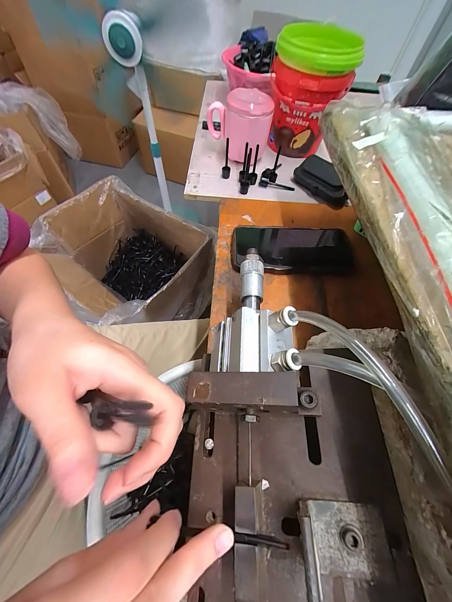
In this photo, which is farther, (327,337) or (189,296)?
(189,296)

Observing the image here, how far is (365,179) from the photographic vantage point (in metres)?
0.193

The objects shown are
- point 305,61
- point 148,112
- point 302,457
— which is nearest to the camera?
point 302,457

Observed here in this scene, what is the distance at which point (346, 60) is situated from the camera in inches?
13.12

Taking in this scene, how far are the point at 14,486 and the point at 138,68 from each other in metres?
1.048

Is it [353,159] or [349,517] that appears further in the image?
[353,159]

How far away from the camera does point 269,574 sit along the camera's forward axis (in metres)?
0.152

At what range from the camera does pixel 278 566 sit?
0.500ft

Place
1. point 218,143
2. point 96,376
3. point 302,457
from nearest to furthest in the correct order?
point 96,376 < point 302,457 < point 218,143

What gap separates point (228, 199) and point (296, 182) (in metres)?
0.132

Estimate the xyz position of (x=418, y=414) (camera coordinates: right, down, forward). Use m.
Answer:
(0.098, 0.058, 0.119)

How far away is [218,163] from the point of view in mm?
443

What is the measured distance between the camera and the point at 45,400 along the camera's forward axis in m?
0.116

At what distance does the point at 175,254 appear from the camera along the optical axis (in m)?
0.947

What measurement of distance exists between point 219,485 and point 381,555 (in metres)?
0.108

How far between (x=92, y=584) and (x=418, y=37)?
1992 mm

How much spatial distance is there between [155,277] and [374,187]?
0.833m

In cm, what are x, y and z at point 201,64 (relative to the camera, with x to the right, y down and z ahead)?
(-11.8, -115.7, 114.1)

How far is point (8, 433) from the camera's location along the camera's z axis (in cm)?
24.1

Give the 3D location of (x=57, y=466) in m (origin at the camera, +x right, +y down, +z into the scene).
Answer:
(-0.074, 0.073, 0.103)

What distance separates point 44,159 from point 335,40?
144.3 centimetres

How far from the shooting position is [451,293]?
0.123 meters

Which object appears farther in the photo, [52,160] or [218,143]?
[52,160]
